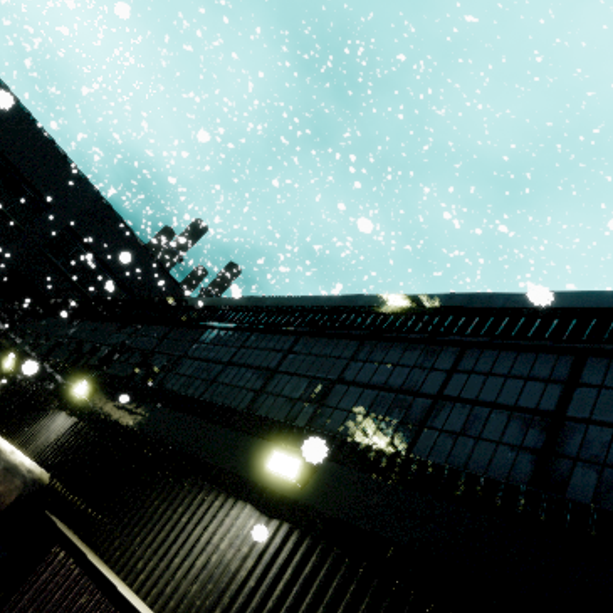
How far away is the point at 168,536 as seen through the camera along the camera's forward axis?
5.90 m

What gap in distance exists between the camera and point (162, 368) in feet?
31.4

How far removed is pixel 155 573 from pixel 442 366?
12.0 feet

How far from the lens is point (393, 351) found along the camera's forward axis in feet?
20.8

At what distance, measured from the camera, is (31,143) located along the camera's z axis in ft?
84.0

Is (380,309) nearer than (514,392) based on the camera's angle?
No

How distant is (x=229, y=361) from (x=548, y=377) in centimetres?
487

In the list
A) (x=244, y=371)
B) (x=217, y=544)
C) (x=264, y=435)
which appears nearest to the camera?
(x=217, y=544)

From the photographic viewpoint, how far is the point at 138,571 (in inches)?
226

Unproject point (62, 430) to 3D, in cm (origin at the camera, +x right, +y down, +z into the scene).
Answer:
(-434, 221, 959)

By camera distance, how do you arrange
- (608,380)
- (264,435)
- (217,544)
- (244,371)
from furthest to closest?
(244,371)
(264,435)
(217,544)
(608,380)

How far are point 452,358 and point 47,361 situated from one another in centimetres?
1094

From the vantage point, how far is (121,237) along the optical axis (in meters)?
28.6

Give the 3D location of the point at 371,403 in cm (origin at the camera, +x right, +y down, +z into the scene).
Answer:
(71, 106, 588)

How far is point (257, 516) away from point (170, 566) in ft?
3.55

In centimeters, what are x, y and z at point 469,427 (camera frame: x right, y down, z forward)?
(148, 110, 494)

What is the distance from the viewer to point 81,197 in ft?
88.5

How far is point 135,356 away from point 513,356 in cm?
768

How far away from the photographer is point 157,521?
6.20 metres

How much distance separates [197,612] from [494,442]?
306 centimetres

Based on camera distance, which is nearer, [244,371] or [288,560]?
[288,560]

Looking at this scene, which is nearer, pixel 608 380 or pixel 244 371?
pixel 608 380

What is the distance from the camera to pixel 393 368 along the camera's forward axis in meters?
6.11
